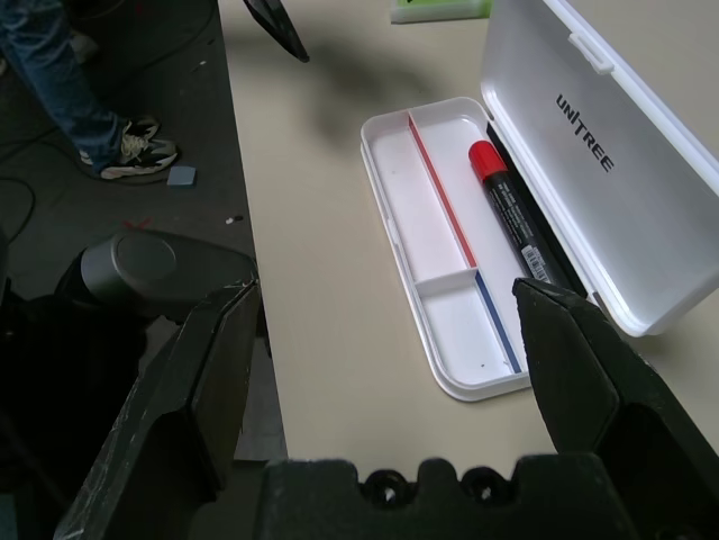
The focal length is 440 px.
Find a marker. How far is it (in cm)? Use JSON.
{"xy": [533, 252], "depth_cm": 23.4}
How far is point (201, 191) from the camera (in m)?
1.336
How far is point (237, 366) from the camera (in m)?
0.103
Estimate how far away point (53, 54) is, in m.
1.083
